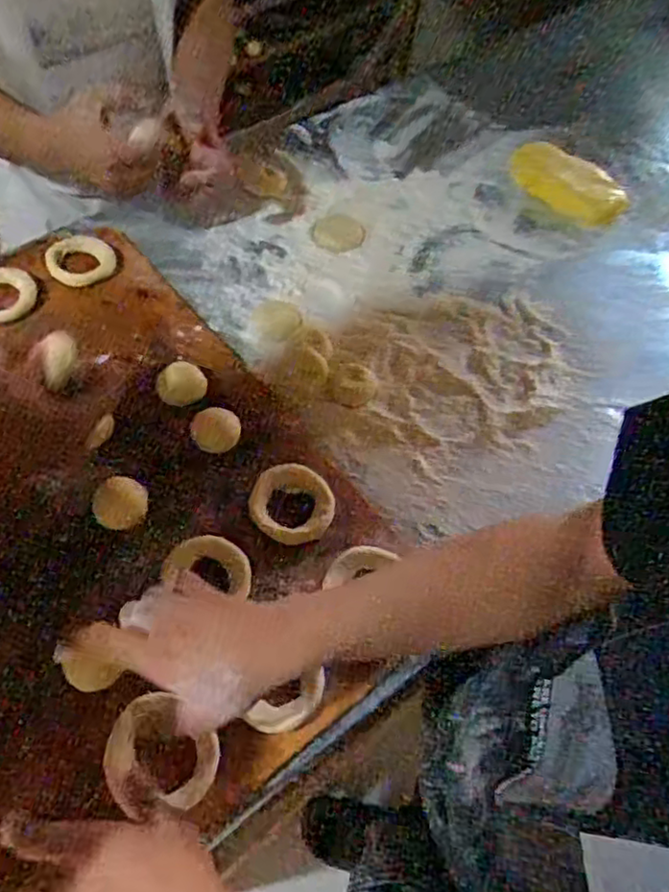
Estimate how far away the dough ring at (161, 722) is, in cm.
48.7
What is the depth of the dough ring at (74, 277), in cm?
75.1
